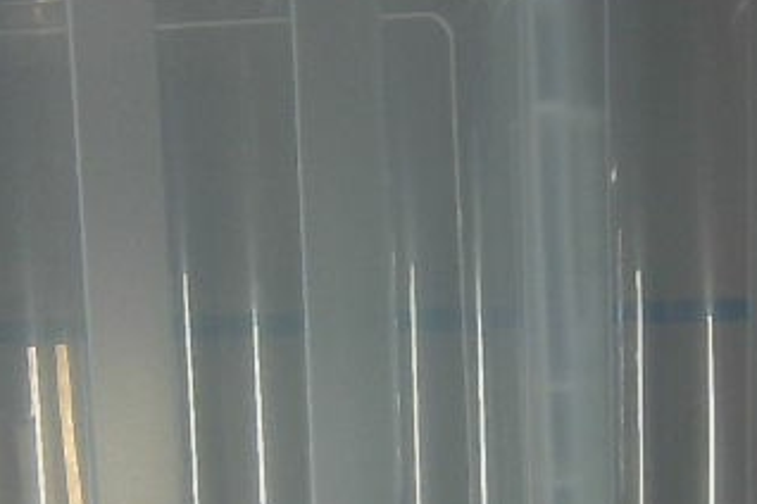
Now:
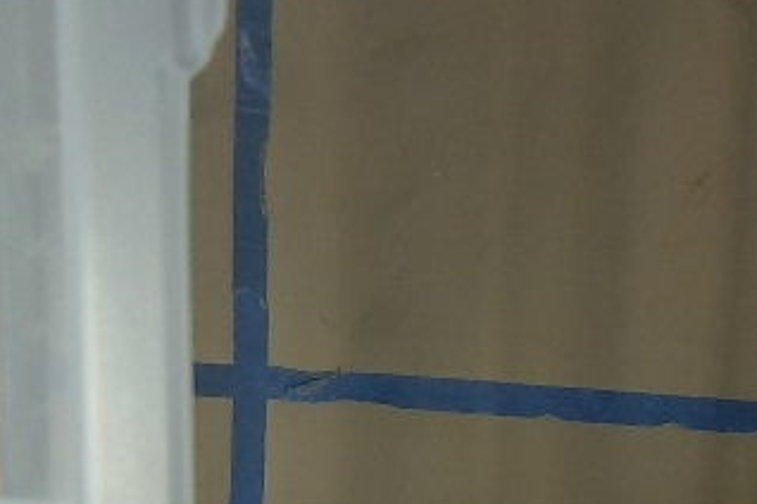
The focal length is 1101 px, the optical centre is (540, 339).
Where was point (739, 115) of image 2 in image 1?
out of view
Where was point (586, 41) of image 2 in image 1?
[752, 73]
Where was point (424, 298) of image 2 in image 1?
[662, 247]
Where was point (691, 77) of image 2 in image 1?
out of view
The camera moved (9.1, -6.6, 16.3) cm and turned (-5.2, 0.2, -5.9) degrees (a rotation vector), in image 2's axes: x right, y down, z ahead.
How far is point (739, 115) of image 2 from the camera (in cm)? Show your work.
Same point in image 1: out of view, so can't triangulate
Depth by eye ≈ 30.2 cm
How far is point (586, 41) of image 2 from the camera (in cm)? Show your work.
Same point in image 1: (752, 73)
Lens distortion: small
With the camera's turn undone = (752, 73) rotated by (5.2, -0.2, 5.9) degrees = (786, -11)
Shift in x = 786 - 586 = 200 px
Pixels from centre = 786 - 540 = 246 px
Depth = (focal length × move right - pixels from centre × move ahead) / shift = (1101 × 9.1 - 246 × 16.3) / 200 = (10019.1 - 4009.8) / 200 = 6009.3 / 200 = 30.0 cm
